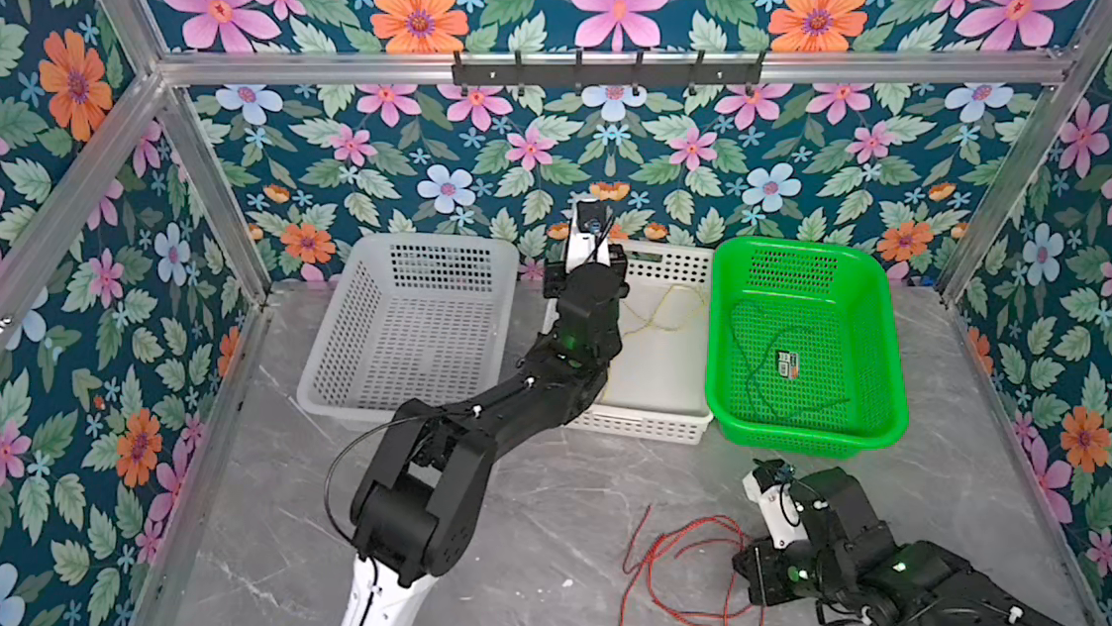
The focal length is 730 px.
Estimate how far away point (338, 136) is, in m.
1.036
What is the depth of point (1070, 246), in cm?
97.7
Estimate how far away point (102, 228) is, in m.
0.872
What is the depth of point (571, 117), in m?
1.024
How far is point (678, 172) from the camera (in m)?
1.097
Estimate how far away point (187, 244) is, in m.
1.063
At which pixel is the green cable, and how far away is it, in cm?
(753, 376), 109.4 cm
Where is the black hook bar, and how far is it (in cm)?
(638, 72), 93.2 cm
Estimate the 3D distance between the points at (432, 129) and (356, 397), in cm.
40.3
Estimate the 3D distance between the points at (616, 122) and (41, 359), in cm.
76.1
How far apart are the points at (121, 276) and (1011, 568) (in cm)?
118.4
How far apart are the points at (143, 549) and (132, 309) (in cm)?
31.5
